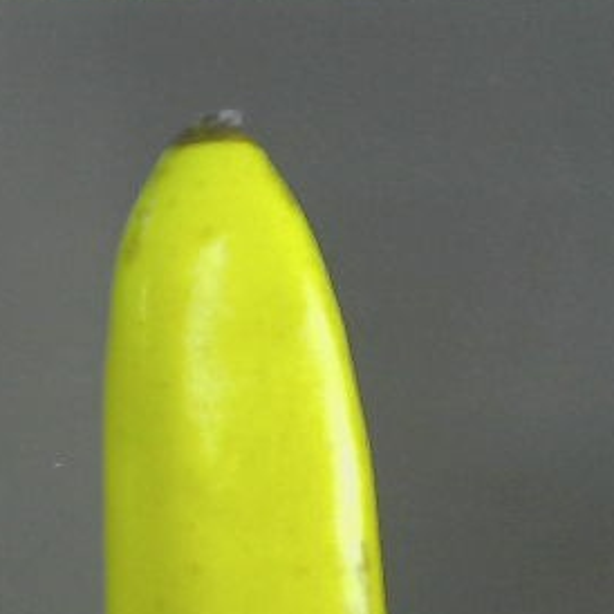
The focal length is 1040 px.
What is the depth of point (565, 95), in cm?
37.0
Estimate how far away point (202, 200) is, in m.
0.142
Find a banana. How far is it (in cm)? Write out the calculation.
Location: (245, 556)
Edge pixels: (106, 520), (377, 516)
Size in the image = sqrt((377 - 106)**2 + (520 - 516)**2) = 271 px
Actual size ~ 3.6 cm
Distance from the camera = focal length * actual size / size in the image = 1040 * 3.6 / 271 = 13.8 cm
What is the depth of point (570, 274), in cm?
37.5
